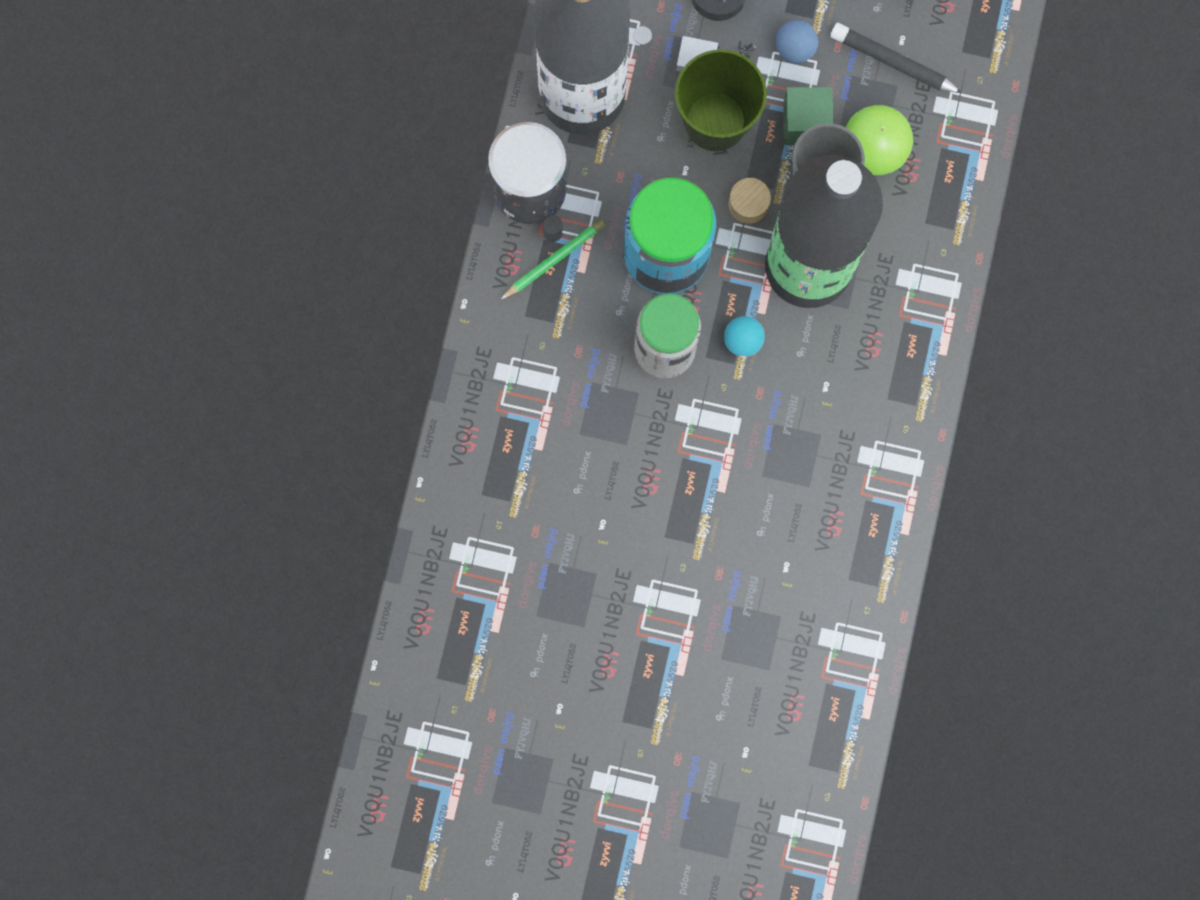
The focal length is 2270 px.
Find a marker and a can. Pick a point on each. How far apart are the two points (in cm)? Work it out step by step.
Marker: at (893, 59), depth ~ 228.9 cm
Can: at (528, 172), depth ~ 216.9 cm
Gap in the image plane ~ 38.7 cm
Depth gap = 228.9 - 216.9 = 12.0 cm
Distance = sqrt(gap in the image plane**2 + depth gap**2) = sqrt(38.7**2 + 12.0**2) = 40.5 cm
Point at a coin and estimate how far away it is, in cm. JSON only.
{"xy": [642, 35], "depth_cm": 230.5}
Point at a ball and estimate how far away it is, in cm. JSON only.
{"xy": [744, 336], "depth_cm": 221.6}
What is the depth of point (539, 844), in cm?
217.3
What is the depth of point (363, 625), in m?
3.06
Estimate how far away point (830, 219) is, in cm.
200.3
